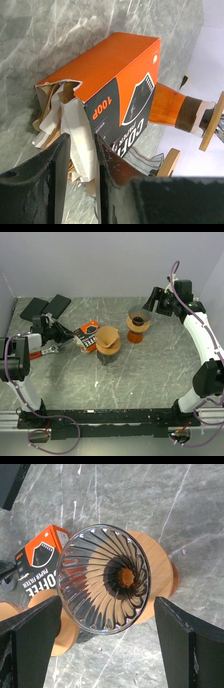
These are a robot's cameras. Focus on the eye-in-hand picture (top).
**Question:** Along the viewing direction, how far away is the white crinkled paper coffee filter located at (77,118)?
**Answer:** 147 millimetres

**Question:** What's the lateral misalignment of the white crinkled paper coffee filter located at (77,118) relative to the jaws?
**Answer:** left 3 millimetres

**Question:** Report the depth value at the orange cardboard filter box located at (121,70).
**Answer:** 165 millimetres

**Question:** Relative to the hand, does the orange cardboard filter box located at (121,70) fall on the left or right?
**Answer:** right

